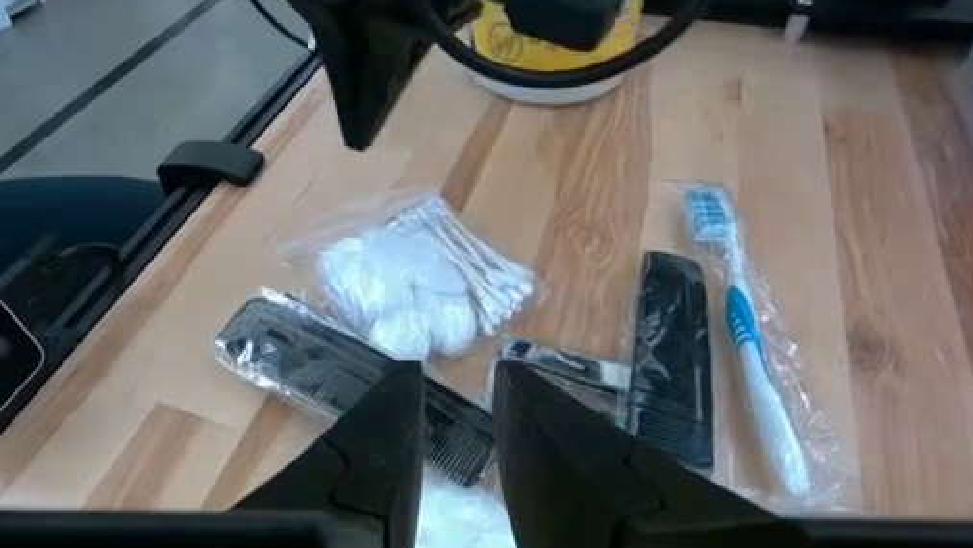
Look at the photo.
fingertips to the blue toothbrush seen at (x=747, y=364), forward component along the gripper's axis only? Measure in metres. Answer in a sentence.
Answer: Along the gripper's pointing direction, the blue toothbrush seen at (x=747, y=364) lies ahead of the fingertips by 0.12 metres.
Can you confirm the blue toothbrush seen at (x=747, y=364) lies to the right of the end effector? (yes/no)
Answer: yes
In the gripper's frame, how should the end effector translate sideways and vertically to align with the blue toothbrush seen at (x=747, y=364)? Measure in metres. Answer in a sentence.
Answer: The alignment correction needed for the blue toothbrush seen at (x=747, y=364) in the gripper frame is 0.13 metres to the right and 0.06 metres down.
